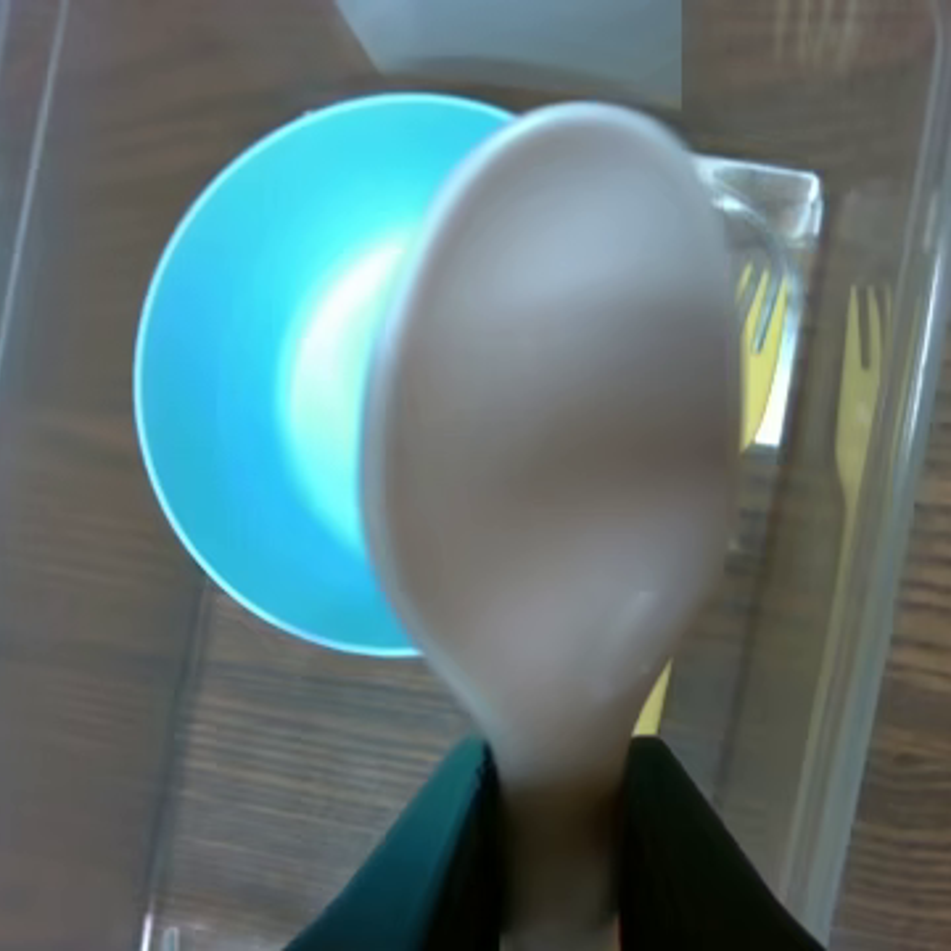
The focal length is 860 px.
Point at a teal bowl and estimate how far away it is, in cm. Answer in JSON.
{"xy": [281, 260], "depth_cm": 21.0}
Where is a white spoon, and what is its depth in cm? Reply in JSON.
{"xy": [550, 400], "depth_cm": 8.9}
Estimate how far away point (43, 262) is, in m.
0.183
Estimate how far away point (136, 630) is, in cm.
24.7
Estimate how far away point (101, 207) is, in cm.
19.6
